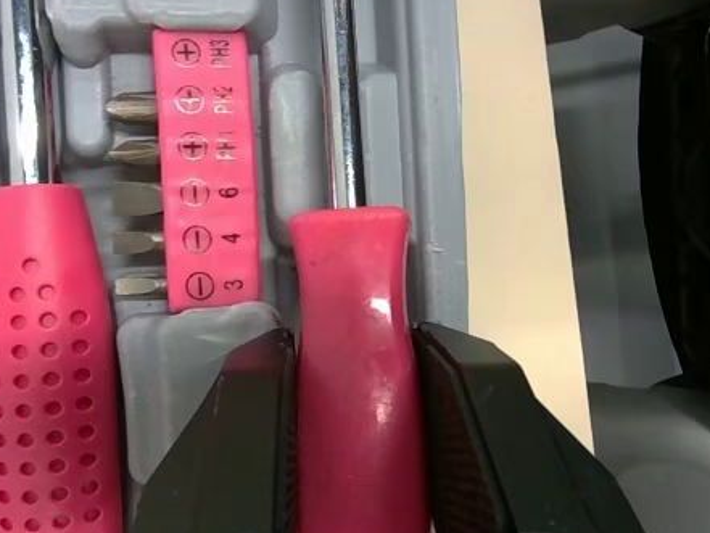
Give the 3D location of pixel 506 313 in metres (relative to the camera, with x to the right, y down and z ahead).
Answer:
(0.031, 0.010, 0.136)

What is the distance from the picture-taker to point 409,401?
89 mm

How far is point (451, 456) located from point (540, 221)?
0.08 m

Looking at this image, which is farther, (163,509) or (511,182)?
(511,182)

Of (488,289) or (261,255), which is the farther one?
(488,289)

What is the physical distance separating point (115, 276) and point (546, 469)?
3.08 inches

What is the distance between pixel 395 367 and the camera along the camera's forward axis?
0.09 m

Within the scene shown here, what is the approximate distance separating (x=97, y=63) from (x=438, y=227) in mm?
66

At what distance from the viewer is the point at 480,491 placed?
0.06m

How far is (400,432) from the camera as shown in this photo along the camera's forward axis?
0.284 feet

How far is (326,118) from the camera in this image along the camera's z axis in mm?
115

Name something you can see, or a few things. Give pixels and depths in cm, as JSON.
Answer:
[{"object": "pink screwdriver handle", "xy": [350, 276], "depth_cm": 9.3}, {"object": "bit strip", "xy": [194, 173], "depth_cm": 10.8}]

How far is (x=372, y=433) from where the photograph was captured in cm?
8.6

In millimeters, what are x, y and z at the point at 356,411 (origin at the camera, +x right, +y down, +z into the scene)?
(0, 20, 87)

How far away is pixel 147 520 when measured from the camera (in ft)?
0.19

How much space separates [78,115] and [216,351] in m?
0.05

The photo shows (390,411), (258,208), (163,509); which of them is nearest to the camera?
(163,509)

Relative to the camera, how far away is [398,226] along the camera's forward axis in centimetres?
9.6
